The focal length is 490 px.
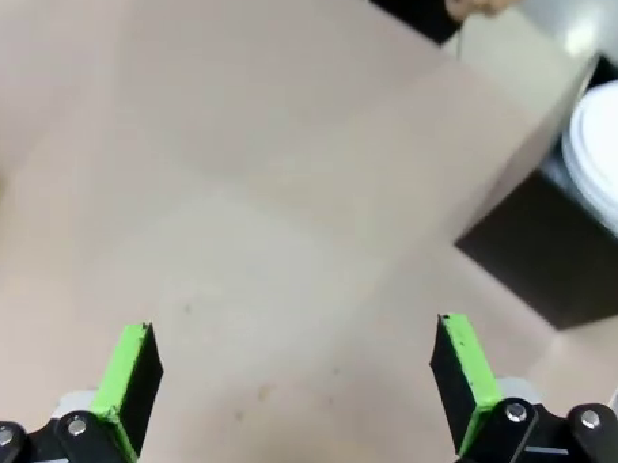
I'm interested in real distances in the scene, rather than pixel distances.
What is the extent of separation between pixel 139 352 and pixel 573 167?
22.2 centimetres

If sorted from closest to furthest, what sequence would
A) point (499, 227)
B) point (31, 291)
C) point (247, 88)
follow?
point (499, 227)
point (31, 291)
point (247, 88)

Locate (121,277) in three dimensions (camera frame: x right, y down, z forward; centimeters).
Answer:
(-13.5, 3.5, 34.1)

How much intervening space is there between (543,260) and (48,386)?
348mm

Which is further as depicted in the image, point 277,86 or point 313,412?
point 277,86

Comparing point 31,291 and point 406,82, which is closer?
point 31,291

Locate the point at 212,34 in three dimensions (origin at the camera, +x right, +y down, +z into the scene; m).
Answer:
(-0.084, -0.174, 0.409)

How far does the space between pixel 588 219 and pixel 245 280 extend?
226 mm

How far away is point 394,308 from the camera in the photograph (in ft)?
1.126

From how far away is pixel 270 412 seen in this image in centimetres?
31.9

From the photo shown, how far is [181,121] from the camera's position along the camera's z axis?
381 mm

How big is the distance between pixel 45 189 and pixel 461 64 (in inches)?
14.60

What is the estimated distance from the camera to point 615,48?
1474mm

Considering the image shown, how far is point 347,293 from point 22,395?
25.2 cm

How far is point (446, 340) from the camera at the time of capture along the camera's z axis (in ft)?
0.426

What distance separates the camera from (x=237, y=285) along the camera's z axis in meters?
0.343

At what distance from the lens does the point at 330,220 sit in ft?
1.185

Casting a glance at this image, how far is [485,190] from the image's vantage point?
14.73 inches

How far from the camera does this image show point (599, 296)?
10.50 inches

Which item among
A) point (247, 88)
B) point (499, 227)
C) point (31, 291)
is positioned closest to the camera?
point (499, 227)

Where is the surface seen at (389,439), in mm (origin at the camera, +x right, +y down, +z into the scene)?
(56, 141, 316)

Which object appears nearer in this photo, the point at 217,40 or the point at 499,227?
the point at 499,227

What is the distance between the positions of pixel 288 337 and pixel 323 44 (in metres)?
0.248
